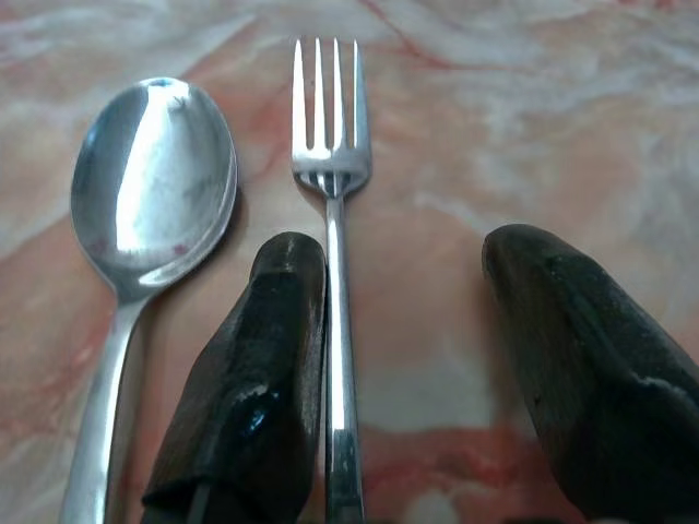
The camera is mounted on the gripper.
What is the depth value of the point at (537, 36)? 0.180 metres
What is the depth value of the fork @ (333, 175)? 0.128 metres
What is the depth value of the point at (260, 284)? 0.085 metres
